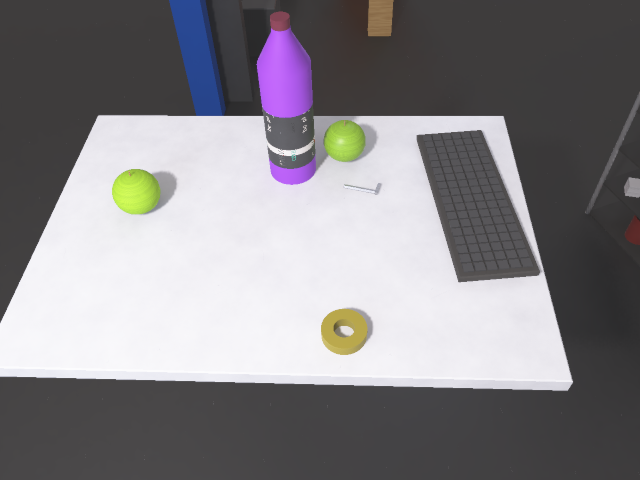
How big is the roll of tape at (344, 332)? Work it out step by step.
Physical size ≈ 7.0 cm
Opposite edges: (344, 309), (344, 354)
Size in the image = 354 - 309 = 45 px
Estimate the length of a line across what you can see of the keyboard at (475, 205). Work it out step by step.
Physical size ≈ 13.3 cm
Opposite edges: (439, 216), (508, 196)
Size in the image = √((508 - 439)² + (216 - 196)²) = 72 px
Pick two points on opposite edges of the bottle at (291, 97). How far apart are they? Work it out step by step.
Physical size ≈ 8.5 cm
Opposite edges: (261, 100), (312, 96)
Size in the image = √((312 - 261)² + (100 - 96)²) = 51 px
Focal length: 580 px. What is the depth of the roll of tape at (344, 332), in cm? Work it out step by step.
Depth = focal length · physical size / size in the image = 580 · 7.0 / 45 = 90.2 cm
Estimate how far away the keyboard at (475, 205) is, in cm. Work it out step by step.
Depth = focal length · physical size / size in the image = 580 · 13.3 / 72 = 107.1 cm
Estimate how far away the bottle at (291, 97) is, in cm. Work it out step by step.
Depth = focal length · physical size / size in the image = 580 · 8.5 / 51 = 96.7 cm
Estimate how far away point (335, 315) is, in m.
0.878
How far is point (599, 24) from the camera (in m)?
2.856
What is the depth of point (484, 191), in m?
1.042
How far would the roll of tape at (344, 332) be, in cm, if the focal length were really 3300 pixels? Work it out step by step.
Depth = focal length · physical size / size in the image = 3300 · 7.0 / 45 = 513.3 cm
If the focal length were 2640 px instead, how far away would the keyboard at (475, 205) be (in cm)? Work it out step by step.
Depth = focal length · physical size / size in the image = 2640 · 13.3 / 72 = 487.7 cm
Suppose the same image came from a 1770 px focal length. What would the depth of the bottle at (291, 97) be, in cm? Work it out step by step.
Depth = focal length · physical size / size in the image = 1770 · 8.5 / 51 = 295.0 cm
